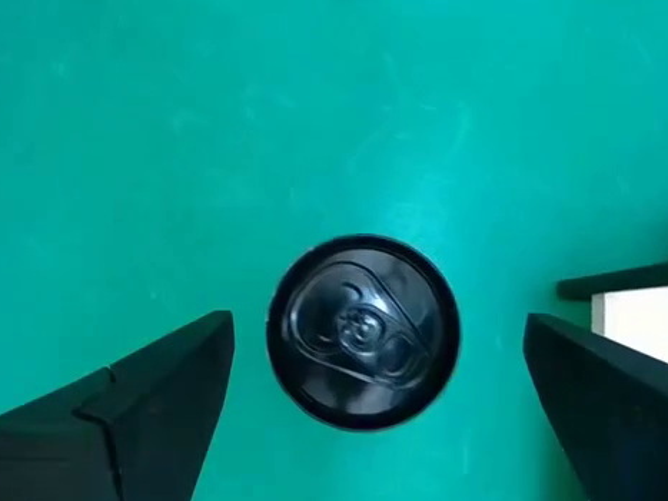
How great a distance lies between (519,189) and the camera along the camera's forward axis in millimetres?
305

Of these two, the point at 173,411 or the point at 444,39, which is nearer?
the point at 173,411

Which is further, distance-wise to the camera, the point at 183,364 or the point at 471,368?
the point at 471,368

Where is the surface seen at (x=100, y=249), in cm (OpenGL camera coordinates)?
(-14.5, 0.0, -28.8)

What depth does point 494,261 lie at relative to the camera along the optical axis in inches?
11.74

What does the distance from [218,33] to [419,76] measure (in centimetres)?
13.9

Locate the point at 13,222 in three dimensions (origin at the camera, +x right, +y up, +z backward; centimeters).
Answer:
(-19.9, 1.7, -28.8)

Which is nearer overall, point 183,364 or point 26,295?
point 183,364

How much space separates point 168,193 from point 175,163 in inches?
0.79

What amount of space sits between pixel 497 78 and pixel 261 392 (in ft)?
0.847

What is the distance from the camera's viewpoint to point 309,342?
0.128 meters

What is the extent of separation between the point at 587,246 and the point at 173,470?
0.299 meters

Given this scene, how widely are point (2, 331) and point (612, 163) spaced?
40.4 centimetres

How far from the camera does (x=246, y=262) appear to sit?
0.956 ft

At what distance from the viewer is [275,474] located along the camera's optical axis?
274 millimetres

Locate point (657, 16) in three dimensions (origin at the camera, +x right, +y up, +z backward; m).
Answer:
(0.230, 0.166, -0.326)

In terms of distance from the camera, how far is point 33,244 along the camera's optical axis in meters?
0.287

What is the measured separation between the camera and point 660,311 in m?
0.248

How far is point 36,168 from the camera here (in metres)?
0.294

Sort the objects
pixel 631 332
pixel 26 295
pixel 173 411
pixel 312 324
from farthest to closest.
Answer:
1. pixel 26 295
2. pixel 631 332
3. pixel 312 324
4. pixel 173 411

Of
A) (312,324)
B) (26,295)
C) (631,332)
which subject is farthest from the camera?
(26,295)

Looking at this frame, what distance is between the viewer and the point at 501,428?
0.931 feet

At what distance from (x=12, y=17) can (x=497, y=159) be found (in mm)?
335
